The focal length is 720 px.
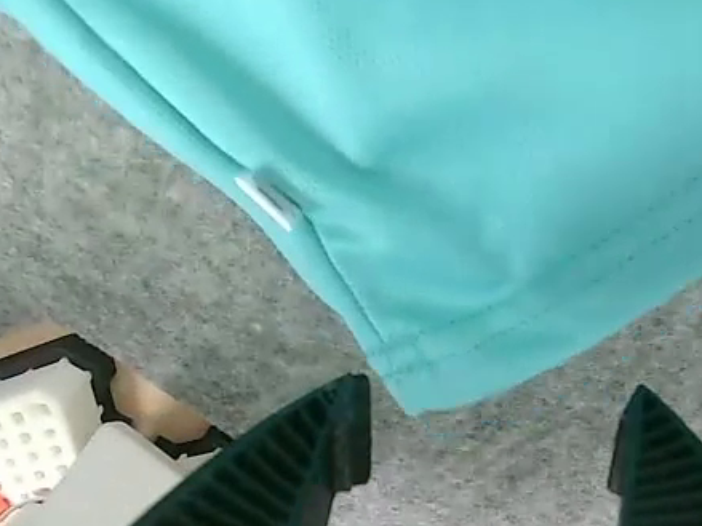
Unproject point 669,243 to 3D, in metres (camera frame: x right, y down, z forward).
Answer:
(0.073, -0.004, 0.160)

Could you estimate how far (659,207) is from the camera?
0.511 feet

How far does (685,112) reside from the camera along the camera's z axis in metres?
0.14

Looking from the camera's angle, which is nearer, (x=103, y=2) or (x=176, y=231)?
(x=103, y=2)

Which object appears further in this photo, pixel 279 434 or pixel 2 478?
pixel 2 478

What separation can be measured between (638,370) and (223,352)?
0.12m

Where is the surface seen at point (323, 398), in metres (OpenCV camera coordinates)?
(-0.005, 0.024, 0.125)

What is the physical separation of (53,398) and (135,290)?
45 millimetres

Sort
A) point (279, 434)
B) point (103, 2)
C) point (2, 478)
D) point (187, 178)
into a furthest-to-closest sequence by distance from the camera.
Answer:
point (2, 478), point (187, 178), point (103, 2), point (279, 434)

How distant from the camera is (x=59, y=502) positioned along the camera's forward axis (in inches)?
7.40

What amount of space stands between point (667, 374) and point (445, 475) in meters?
0.08

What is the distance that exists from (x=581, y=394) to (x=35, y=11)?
0.16m

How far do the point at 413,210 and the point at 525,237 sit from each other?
2.8 centimetres

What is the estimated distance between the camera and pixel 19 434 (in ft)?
0.77

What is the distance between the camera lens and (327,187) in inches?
6.87

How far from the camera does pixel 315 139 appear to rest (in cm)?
17.0

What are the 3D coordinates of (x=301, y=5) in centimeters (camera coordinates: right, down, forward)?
(-1.0, -5.3, 15.3)

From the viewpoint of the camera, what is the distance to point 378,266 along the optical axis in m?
0.18

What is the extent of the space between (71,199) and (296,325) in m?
0.07

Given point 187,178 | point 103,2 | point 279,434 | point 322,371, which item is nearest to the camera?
point 279,434

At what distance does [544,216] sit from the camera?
0.17 metres

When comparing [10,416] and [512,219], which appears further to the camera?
[10,416]

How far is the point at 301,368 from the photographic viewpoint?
0.21 metres
